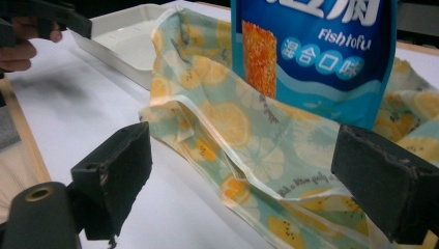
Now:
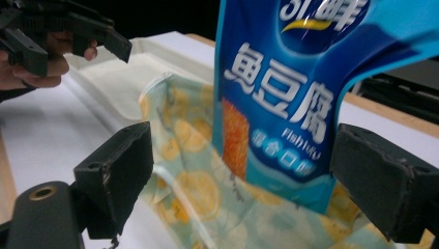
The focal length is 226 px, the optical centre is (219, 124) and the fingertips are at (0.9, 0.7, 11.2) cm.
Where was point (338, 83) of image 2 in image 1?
out of view
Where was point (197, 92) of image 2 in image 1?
[212, 29]
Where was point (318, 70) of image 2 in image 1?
out of view
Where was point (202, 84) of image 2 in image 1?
[217, 20]
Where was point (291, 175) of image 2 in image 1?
[332, 83]
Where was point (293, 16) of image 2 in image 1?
out of view
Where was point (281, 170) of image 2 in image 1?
[319, 81]
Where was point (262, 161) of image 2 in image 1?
[295, 76]
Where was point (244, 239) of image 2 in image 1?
[282, 162]
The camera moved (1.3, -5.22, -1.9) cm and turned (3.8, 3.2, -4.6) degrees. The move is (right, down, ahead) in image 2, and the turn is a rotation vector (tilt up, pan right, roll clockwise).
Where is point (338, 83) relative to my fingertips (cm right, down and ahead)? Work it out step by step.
Match in image 1: out of view, so can't triangulate
Estimated depth ≈ 13.8 cm
Right of the camera = (x - centre x) × depth / focal length = (338 - 219) × 13.8 / 226 = 7.3 cm
Down from the camera = (y - centre y) × depth / focal length = (83 - 124) × 13.8 / 226 = -2.5 cm
From the fingertips = (right, down, depth) - fingertips = (7.3, -2.5, 13.8) - (0.9, 0.7, 11.2) = (6.4, -3.2, 2.6) cm
Would the fingertips close on that exact spot? no
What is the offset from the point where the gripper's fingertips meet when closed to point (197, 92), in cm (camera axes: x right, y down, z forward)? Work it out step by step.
Match in image 1: (212, 29)
Lens distortion: small
With the camera's turn undone = (212, 29) rotated by (-3.8, -3.2, 4.6) degrees = (207, 45)
Parallax in y = 45 - 92 = -47 px
Pixels from centre = 45 - 124 = -79 px
Depth = (focal length × move down - pixels from centre × move ahead) / parallax = (226 × (-5.22) - (-79) × (-1.9)) / (-47) = (-1179.72 - 150.1) / (-47) = -1329.82 / (-47) = 28.3 cm
Right of the camera = (x - centre x) × depth / focal length = (197 - 219) × 28.3 / 226 = -2.8 cm
Down from the camera = (y - centre y) × depth / focal length = (92 - 124) × 28.3 / 226 = -4.0 cm
From the fingertips = (right, down, depth) - fingertips = (-2.8, -4.0, 28.3) - (0.9, 0.7, 11.2) = (-3.7, -4.7, 17.1) cm
Would the fingertips close on that exact spot? no
